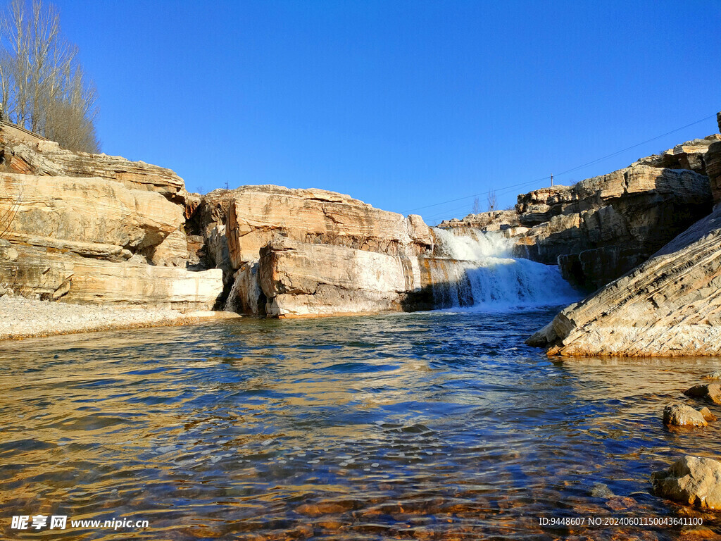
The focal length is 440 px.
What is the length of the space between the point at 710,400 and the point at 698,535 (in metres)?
2.21

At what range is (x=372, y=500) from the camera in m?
1.97

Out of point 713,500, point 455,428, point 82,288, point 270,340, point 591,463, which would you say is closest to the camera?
point 713,500

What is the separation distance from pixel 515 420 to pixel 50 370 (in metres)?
5.35

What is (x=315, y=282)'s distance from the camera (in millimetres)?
14922

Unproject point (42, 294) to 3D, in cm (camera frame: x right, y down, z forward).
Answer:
(-828, 63, 1157)

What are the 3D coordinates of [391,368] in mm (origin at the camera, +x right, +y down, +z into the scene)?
(371, 1188, 5375)

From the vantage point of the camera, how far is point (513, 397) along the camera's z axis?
146 inches

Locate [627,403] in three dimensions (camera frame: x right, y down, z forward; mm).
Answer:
(2034, 1018, 3391)

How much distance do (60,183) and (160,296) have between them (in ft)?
14.2

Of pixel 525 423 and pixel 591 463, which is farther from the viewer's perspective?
pixel 525 423

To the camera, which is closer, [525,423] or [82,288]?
[525,423]

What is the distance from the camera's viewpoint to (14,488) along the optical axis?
2.13m

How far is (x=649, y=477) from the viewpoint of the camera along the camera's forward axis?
6.90 feet

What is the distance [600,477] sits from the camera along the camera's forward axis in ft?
6.97

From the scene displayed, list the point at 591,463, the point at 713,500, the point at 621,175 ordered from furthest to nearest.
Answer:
1. the point at 621,175
2. the point at 591,463
3. the point at 713,500

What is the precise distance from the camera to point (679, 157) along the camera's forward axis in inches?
828

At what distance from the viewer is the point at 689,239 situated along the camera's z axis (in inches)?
281

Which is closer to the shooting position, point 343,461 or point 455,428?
point 343,461

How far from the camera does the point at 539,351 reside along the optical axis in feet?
20.6

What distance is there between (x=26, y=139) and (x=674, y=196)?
26.7m

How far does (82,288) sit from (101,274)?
0.62 meters

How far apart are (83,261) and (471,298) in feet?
42.4
